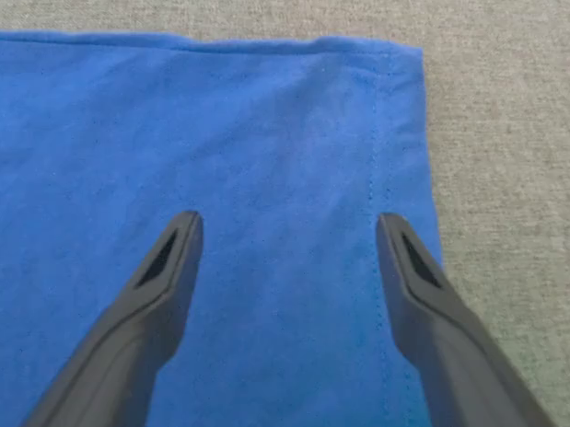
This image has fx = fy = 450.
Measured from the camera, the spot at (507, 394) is 6.7 cm away.
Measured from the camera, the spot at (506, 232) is 13.4 cm away.
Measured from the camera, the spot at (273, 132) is 13.7 cm away.
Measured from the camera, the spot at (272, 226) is 12.6 cm away.
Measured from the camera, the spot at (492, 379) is 6.9 cm away.
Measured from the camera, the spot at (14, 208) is 12.1 cm away.
